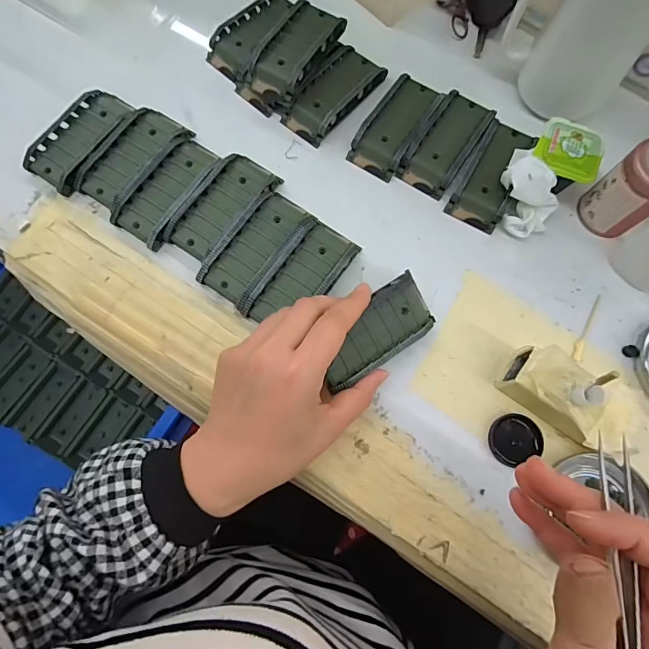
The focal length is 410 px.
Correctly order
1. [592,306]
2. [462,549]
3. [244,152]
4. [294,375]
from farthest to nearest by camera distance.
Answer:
1. [244,152]
2. [592,306]
3. [462,549]
4. [294,375]

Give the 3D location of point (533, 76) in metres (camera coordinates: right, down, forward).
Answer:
(0.177, -0.211, 0.346)

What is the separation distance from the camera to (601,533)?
0.166m

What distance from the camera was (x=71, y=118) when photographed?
339 mm

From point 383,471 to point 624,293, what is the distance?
23.4 cm

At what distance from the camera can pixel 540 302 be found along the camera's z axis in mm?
317

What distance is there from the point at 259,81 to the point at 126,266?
18.8cm

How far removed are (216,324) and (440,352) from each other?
0.169 m

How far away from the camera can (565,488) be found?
19.2 centimetres

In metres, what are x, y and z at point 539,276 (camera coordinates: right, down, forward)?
(0.170, -0.038, 0.322)

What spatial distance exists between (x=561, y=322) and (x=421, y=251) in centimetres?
12.0

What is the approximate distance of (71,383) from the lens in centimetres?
51.9

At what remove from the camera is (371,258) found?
0.326m

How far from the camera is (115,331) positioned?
301mm

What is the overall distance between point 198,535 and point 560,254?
33.2 cm

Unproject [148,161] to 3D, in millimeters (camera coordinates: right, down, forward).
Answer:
(-140, -130, 324)

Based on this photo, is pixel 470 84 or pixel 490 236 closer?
pixel 490 236

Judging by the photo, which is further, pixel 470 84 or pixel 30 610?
pixel 470 84

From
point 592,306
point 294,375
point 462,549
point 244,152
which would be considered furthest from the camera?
point 244,152

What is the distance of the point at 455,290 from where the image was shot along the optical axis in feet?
1.046

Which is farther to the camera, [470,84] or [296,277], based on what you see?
[470,84]

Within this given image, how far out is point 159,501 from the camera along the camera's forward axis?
0.237 metres

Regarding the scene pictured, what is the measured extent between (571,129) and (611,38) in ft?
0.204
